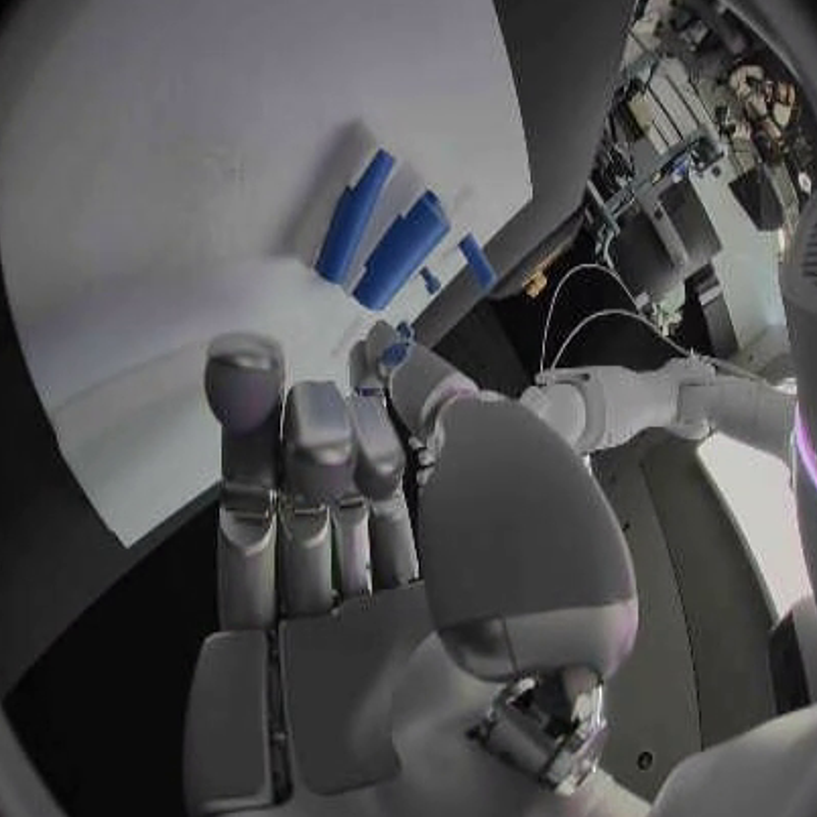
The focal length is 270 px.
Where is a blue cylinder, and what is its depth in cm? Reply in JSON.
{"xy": [405, 244], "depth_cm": 12.8}
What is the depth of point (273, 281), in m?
0.119
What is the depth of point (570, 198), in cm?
39.2
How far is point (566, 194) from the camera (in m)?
0.359
